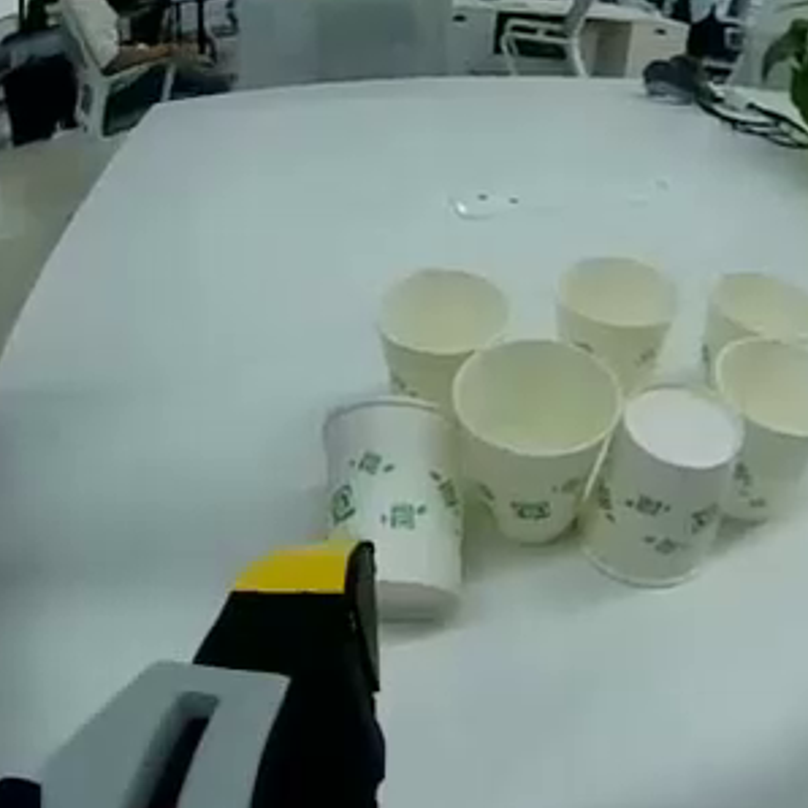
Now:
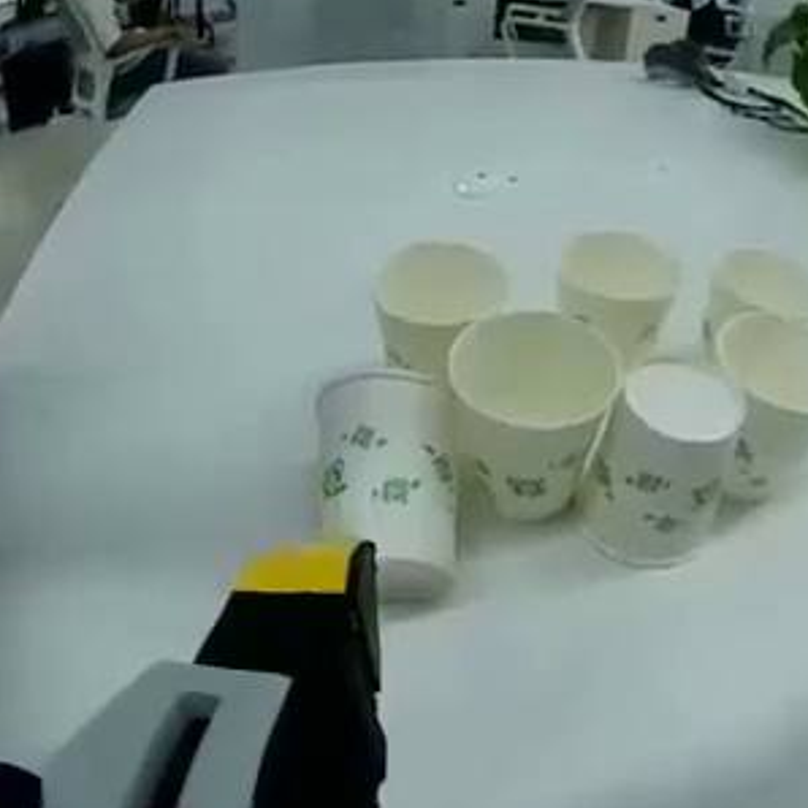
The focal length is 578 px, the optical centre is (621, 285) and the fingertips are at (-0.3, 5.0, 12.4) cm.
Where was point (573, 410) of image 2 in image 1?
[574, 437]
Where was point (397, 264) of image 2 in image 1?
[400, 291]
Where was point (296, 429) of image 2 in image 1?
[304, 454]
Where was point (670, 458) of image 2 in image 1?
[669, 482]
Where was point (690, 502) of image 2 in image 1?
[689, 525]
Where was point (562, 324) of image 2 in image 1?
[563, 351]
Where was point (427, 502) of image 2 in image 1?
[432, 527]
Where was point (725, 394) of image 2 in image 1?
[723, 419]
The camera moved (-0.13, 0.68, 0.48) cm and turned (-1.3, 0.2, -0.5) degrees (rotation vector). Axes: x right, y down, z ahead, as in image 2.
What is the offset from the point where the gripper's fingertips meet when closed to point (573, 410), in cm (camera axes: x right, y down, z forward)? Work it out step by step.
Match in image 1: (574, 437)
Lens distortion: too large to triangulate
Depth by eye ≈ 24.4 cm
Right of the camera = (x - centre x) × depth / focal length = (573 - 621) × 24.4 / 578 = -2.0 cm
Down from the camera = (y - centre y) × depth / focal length = (410 - 285) × 24.4 / 578 = 5.3 cm
From the fingertips = (right, down, depth) - fingertips = (-2.0, 5.3, 24.4) - (-0.3, 5.0, 12.4) = (-1.7, 0.3, 12.0) cm
Between the fingers? no
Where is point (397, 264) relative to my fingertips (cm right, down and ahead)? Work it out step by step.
Match in image 1: (400, 291)
Lens distortion: too large to triangulate
Depth by eye ≈ 28.9 cm
Right of the camera ≈ -11.8 cm
Down from the camera ≈ -1.1 cm
From the fingertips = (right, down, depth) - fingertips = (-11.8, -1.1, 28.9) - (-0.3, 5.0, 12.4) = (-11.5, -6.1, 16.5) cm
Between the fingers? no
